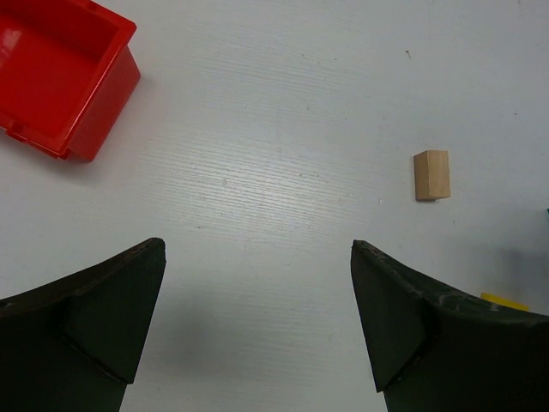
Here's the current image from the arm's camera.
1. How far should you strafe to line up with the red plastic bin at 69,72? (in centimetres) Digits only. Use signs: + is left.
19.1
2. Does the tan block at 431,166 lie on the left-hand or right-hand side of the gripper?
right
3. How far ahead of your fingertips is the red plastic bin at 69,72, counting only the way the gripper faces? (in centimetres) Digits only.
22.8
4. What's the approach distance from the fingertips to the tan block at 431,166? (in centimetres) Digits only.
17.5
